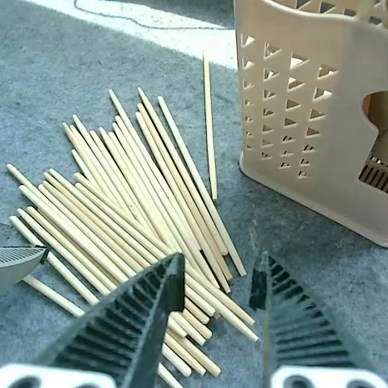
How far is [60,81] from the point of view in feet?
1.293

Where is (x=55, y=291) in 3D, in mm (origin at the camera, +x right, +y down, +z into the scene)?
(-100, 71, 271)

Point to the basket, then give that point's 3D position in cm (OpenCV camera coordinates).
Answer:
(328, 106), at (7.2, -4.7, 19.2)

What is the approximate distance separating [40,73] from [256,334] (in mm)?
345

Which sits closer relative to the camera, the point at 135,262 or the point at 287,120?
the point at 287,120

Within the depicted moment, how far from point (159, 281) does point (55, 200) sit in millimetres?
223

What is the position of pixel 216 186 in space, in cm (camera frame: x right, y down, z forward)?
(1.9, -0.6, 30.2)

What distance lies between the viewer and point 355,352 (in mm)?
81

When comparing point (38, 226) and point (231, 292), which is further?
point (38, 226)

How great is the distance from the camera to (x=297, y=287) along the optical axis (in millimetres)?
108

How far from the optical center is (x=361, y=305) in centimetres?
24.0

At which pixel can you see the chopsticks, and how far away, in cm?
[130, 206], 29.5 cm

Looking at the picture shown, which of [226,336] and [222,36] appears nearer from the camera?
[226,336]

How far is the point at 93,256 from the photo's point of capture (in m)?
0.276

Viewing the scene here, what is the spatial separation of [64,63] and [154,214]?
229mm

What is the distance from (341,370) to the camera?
0.074 metres

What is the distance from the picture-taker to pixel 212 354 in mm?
236

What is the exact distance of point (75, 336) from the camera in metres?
0.085

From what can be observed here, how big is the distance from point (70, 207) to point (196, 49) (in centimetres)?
21.8
